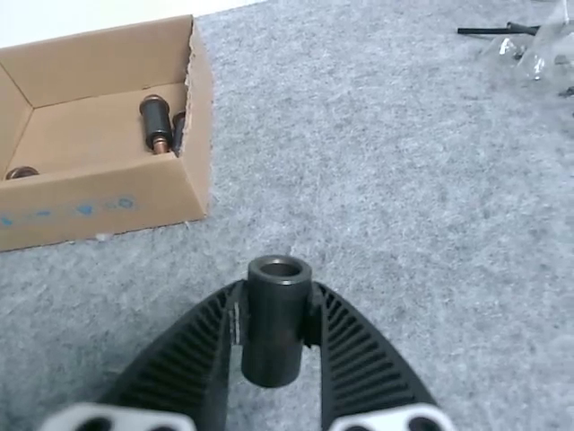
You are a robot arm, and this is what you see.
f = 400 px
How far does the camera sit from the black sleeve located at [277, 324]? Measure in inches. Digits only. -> 4.8
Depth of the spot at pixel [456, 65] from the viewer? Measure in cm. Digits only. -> 30.0
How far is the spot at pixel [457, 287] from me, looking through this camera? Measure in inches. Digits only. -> 7.6
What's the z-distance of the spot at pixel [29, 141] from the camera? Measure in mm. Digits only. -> 305
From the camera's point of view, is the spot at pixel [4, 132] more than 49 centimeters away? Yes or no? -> No.
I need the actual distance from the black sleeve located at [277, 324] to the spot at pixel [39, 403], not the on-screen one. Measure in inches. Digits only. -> 5.5
